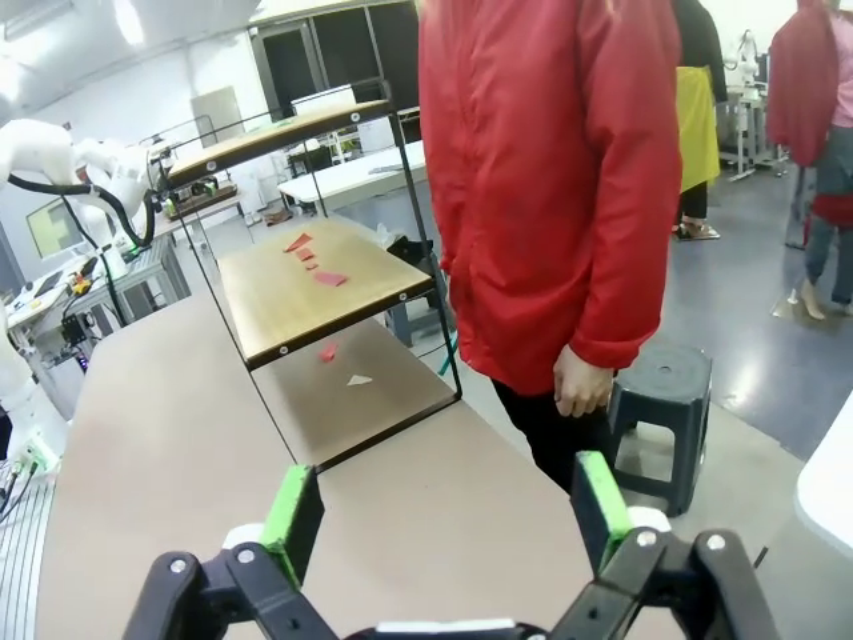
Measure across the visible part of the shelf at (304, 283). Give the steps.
Real size ≈ 19.9 cm
Edges: (232, 315), (384, 249)
Size in the image = sqrt((384 - 232)^2 + (315 - 249)^2) = 166 px
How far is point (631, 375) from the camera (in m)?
1.141
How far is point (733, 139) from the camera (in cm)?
336.9
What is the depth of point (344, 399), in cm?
61.6
